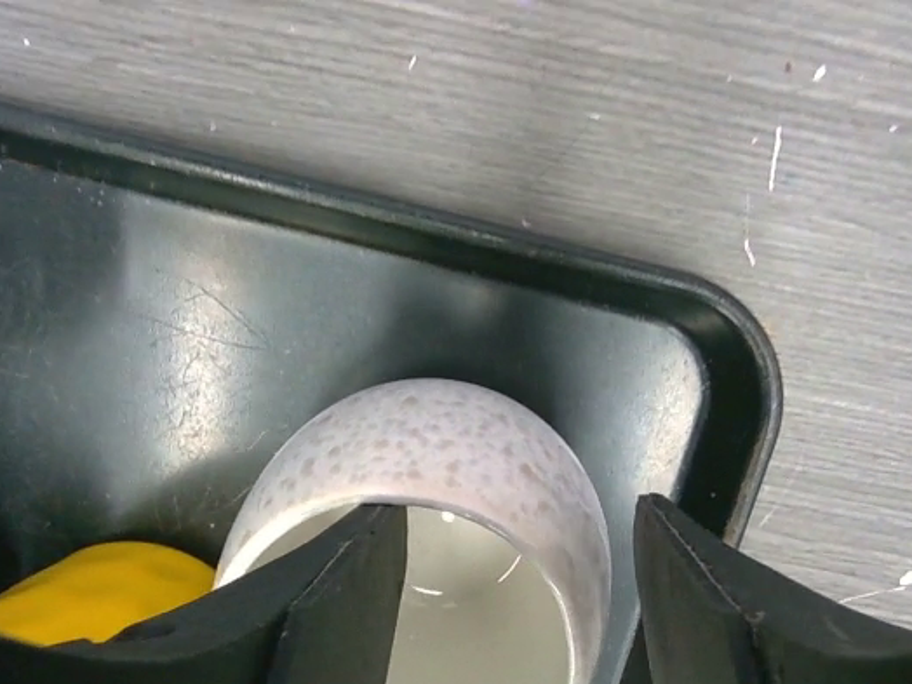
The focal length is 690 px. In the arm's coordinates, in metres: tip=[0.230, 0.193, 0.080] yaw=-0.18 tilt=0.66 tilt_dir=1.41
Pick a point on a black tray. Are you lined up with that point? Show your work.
Black tray: at (183, 303)
Going straight down, the gripper lands at: (518, 507)
Error right in the picture ≈ -0.103 m
Error up in the picture ≈ 0.042 m
Picture right, in the arm's axes = (cos(yaw), sin(yaw)) = (cos(-0.18), sin(-0.18)) = (0.984, -0.179)
Picture up, in the arm's axes = (-sin(yaw), cos(yaw)) = (0.179, 0.984)
Move = error right × picture right + error up × picture up = -0.103 × (0.984, -0.179) + 0.042 × (0.179, 0.984) = (-0.094, 0.060) m
Target = tip + move = (0.230, 0.193) + (-0.094, 0.060) = (0.136, 0.253) m
Length of the move = √((-0.094)² + 0.060²) = 0.112 m
Lined up (within 0.02 m)? 0.112 ≥ 0.02, so no
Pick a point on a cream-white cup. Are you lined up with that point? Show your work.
Cream-white cup: at (524, 622)
Going straight down, the gripper lands at: (518, 507)
Error right in the picture ≈ 0.001 m
Error up in the picture ≈ -0.048 m
Picture right, in the arm's axes = (cos(yaw), sin(yaw)) = (cos(-0.18), sin(-0.18)) = (0.984, -0.179)
Picture up, in the arm's axes = (-sin(yaw), cos(yaw)) = (0.179, 0.984)
Move = error right × picture right + error up × picture up = 0.001 × (0.984, -0.179) + (-0.048) × (0.179, 0.984) = (-0.008, -0.047) m
Target = tip + move = (0.230, 0.193) + (-0.008, -0.047) = (0.222, 0.146) m
Length of the move = √((-0.008)² + (-0.047)²) = 0.048 m
Lined up (within 0.02 m)? 0.048 ≥ 0.02, so no
